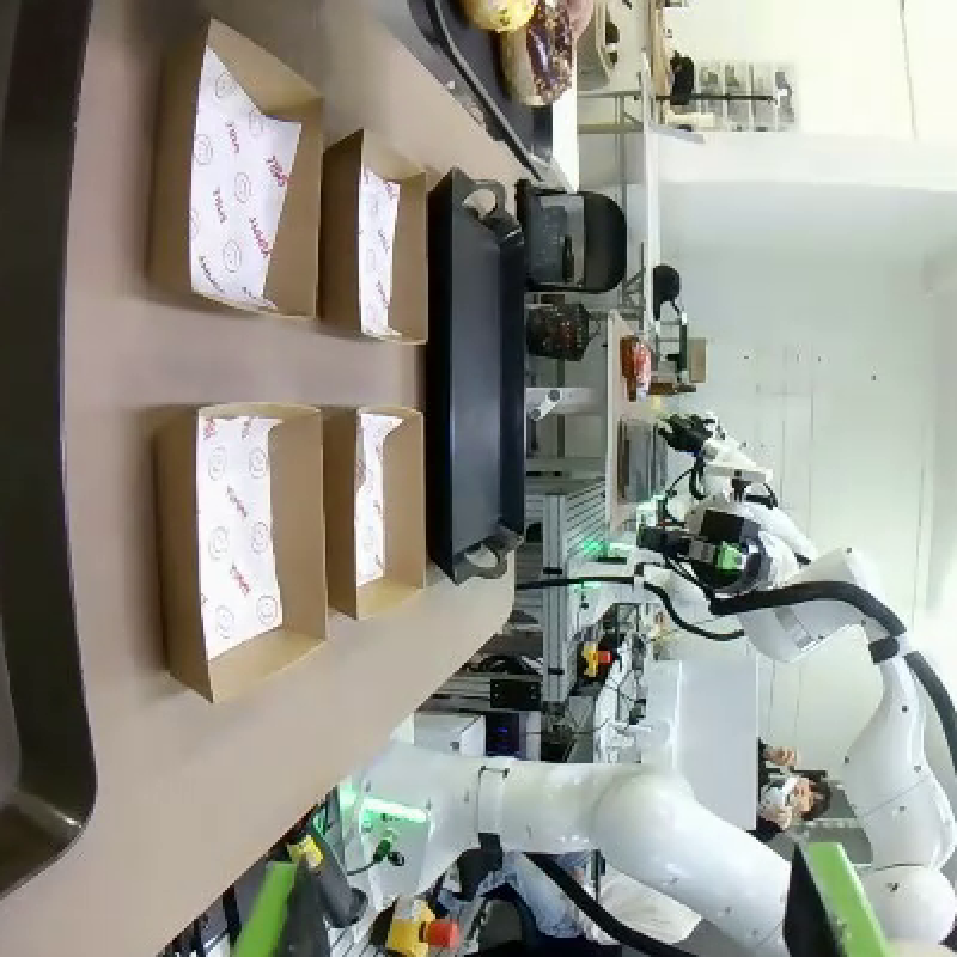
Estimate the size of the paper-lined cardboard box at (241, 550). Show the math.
Actual span ≈ 15.2 cm
Edges: (237, 405), (245, 690)
Span in the image = √((245 - 237)² + (690 - 405)²) = 285 px
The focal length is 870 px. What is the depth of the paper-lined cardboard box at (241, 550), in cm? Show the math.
Distance = focal length × actual span / span in the image = 870 × 15.2 / 285 = 46.4 cm
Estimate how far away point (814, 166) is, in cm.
390.1
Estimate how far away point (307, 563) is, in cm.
50.2
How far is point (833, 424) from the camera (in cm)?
444.2
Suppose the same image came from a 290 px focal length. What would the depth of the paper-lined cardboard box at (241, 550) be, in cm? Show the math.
Distance = focal length × actual span / span in the image = 290 × 15.2 / 285 = 15.5 cm
